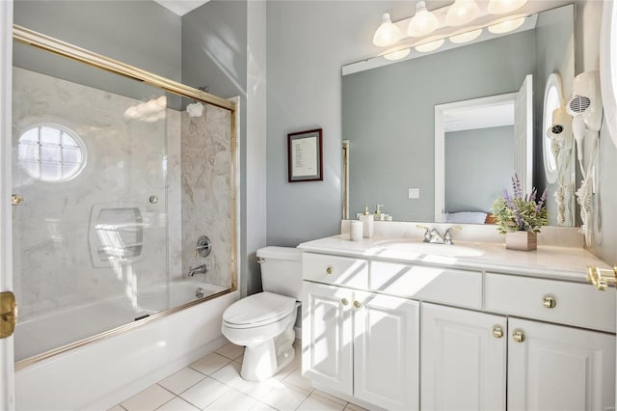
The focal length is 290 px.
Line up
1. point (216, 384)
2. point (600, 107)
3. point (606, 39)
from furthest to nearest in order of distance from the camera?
point (216, 384)
point (600, 107)
point (606, 39)

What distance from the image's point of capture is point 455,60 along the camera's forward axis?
67.7 inches

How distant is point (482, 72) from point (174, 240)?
2.56 meters

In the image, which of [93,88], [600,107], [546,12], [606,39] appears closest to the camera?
[606,39]

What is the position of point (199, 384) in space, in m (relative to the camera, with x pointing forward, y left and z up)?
(1.79, 0.67, -1.09)

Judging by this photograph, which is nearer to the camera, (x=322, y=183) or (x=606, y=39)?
(x=606, y=39)

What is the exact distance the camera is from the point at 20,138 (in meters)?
1.80

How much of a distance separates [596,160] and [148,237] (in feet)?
9.10

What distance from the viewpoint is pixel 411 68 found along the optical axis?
1.85 metres

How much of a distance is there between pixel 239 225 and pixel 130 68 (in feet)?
4.10

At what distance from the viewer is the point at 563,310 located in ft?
3.43

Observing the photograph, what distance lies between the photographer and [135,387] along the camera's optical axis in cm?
170

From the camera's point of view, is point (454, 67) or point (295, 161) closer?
point (454, 67)

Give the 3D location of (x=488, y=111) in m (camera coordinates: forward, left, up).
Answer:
(1.64, -1.00, 0.52)

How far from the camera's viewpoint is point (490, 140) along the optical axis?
1.61 m

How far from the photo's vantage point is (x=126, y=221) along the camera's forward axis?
2.27m

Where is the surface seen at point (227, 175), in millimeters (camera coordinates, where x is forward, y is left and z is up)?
(2381, 661, 246)

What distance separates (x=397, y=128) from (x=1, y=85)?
1808 millimetres

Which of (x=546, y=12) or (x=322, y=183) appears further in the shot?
(x=322, y=183)

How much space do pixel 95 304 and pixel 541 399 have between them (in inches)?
99.2

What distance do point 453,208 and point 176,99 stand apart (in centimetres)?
222

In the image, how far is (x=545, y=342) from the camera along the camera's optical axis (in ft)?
3.53

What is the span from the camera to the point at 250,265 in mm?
2350
